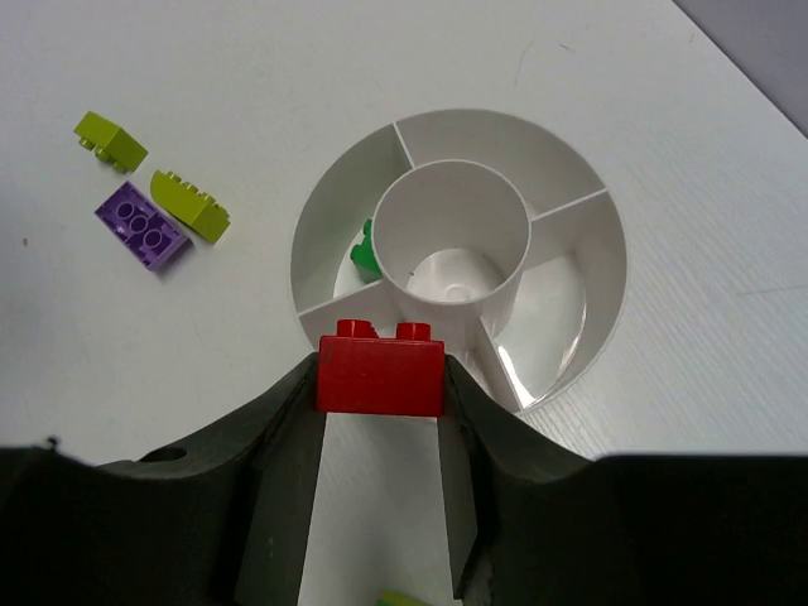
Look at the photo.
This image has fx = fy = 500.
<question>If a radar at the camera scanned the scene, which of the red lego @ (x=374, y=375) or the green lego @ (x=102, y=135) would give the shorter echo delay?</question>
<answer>the red lego</answer>
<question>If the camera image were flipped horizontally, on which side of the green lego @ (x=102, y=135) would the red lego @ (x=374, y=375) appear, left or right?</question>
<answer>left</answer>
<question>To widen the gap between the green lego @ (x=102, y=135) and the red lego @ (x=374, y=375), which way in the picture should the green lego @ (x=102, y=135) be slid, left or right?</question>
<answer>left</answer>
